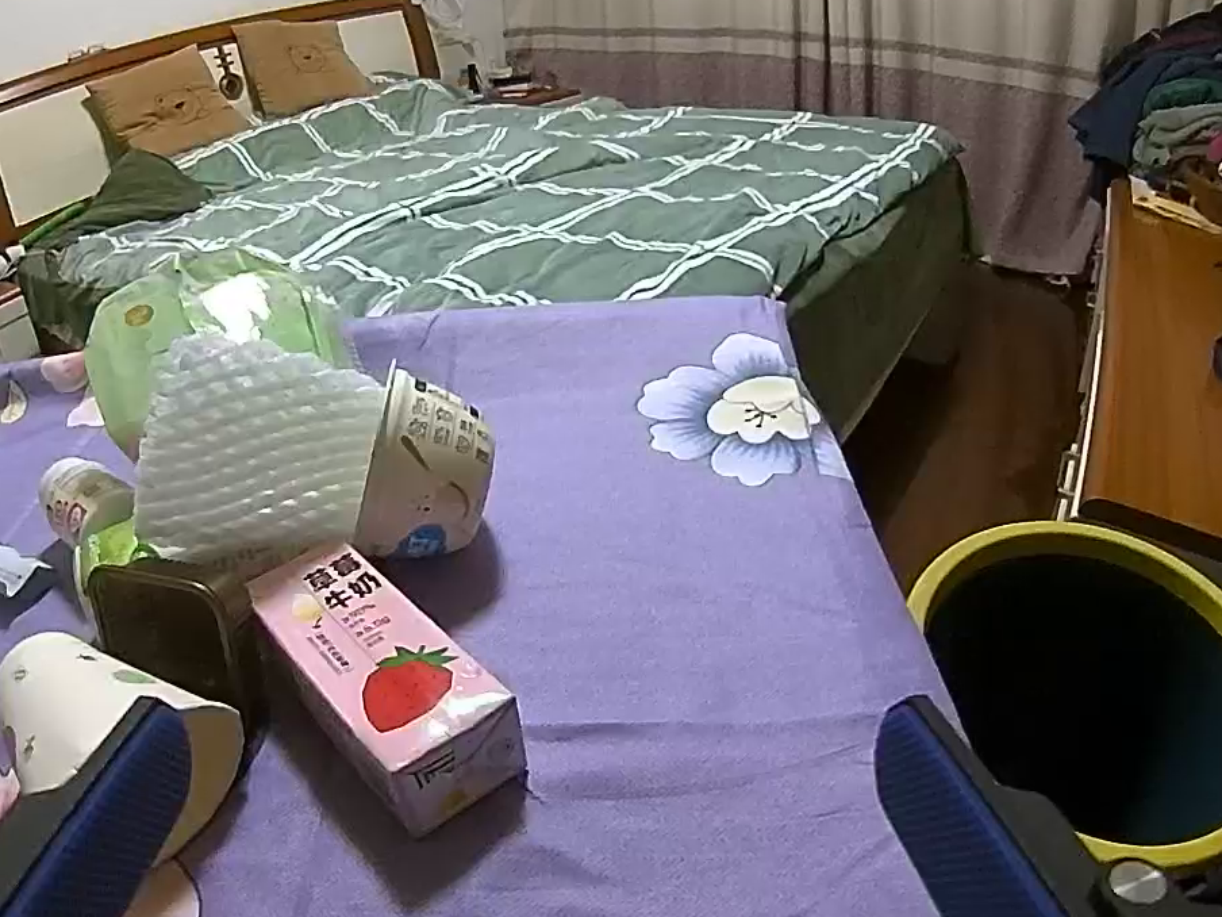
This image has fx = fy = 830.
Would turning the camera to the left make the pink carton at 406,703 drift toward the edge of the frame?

no

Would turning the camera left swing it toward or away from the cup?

toward

